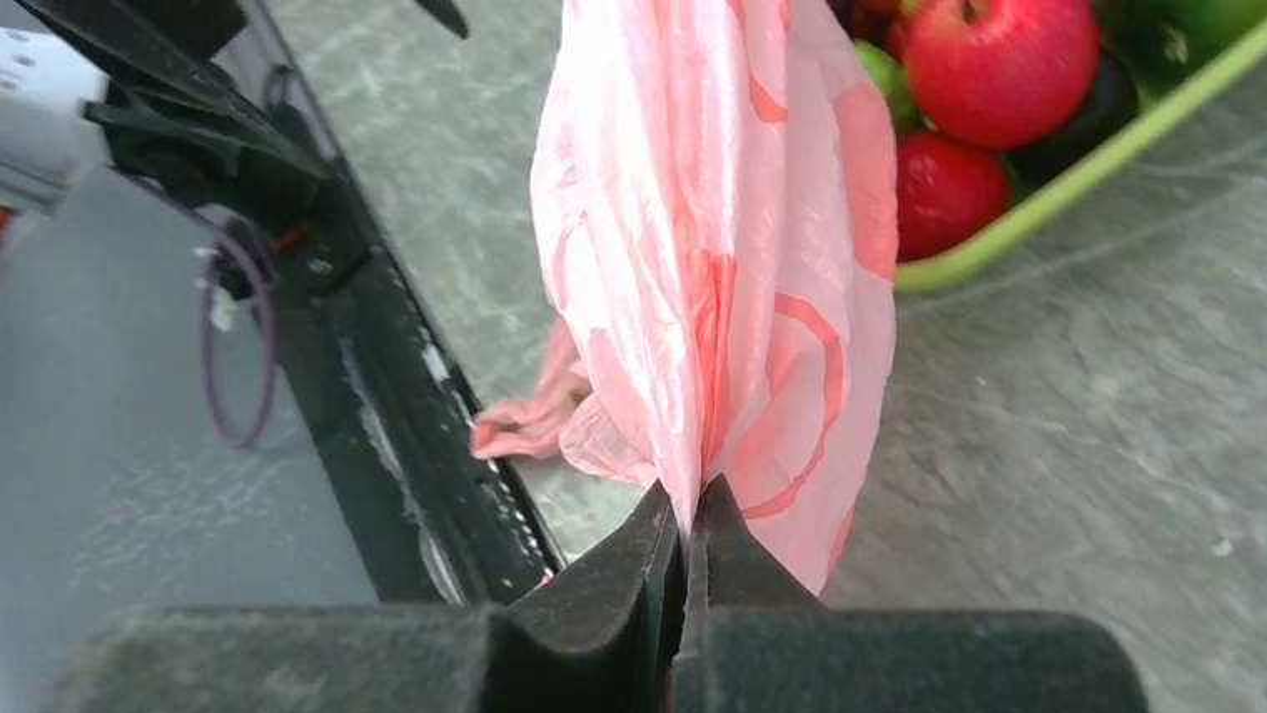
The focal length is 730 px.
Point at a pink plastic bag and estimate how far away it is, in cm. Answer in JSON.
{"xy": [715, 166], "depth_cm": 14.3}
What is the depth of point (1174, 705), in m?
0.315
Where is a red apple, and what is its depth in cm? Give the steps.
Position in the image: (1000, 54)
Edges: (907, 74), (1094, 74)
Apparent size = 1094 − 907 = 187 px
Actual size ≈ 7.6 cm
Distance = focal length × actual size / apparent size = 730 × 7.6 / 187 = 29.7 cm
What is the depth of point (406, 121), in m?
0.578
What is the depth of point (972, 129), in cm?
31.5
